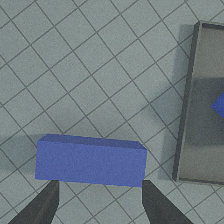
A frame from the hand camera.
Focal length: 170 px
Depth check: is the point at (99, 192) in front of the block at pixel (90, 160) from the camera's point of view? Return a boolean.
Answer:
False
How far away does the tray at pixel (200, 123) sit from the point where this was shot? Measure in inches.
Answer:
7.6 inches.
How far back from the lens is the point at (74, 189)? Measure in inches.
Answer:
7.3 inches.
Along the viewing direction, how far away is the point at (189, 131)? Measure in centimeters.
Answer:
19.2 centimeters.
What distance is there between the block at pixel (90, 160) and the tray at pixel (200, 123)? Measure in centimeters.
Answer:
12.6 centimeters.
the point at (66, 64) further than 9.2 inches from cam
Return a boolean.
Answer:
False
